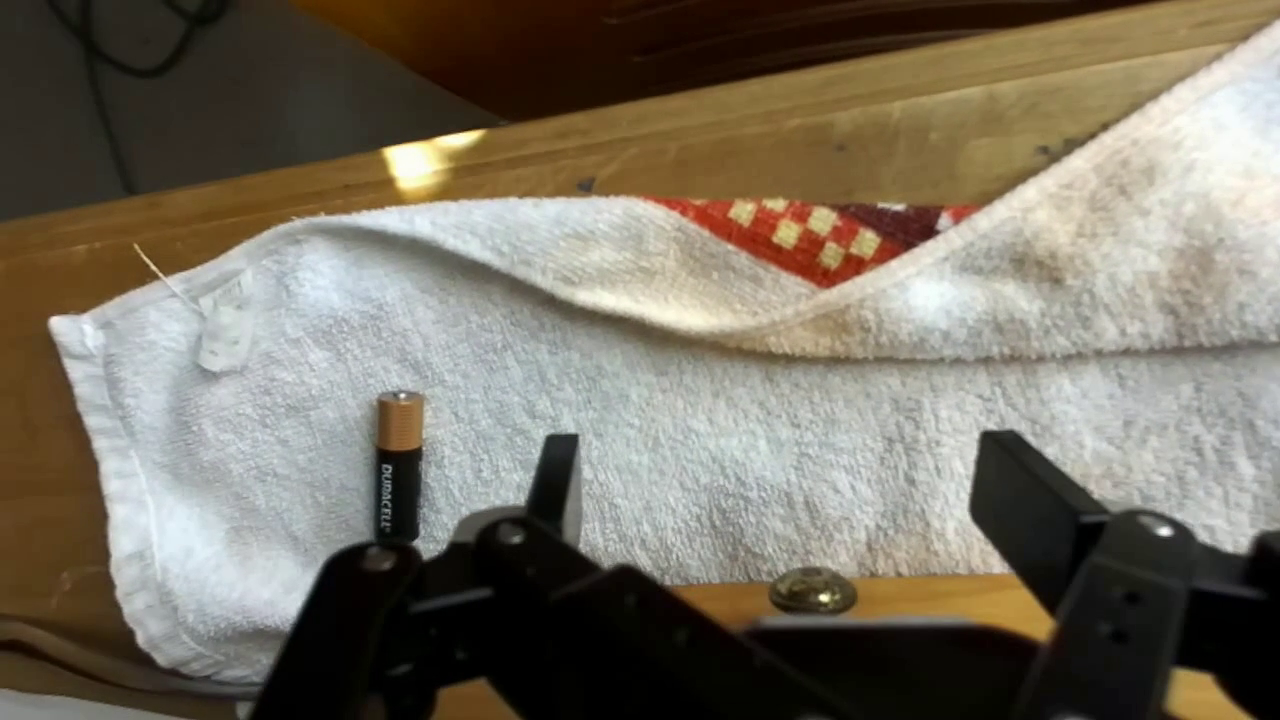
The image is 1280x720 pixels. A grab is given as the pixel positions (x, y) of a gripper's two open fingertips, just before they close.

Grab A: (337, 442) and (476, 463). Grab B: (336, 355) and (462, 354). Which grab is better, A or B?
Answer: A

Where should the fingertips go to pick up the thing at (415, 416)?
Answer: [[355, 448], [457, 466]]

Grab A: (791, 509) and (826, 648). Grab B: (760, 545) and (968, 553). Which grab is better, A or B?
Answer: A

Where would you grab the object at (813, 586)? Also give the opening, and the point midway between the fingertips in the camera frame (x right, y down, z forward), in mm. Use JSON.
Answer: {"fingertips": [[789, 531], [818, 625]], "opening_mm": 31, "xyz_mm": [46, 63, 215]}

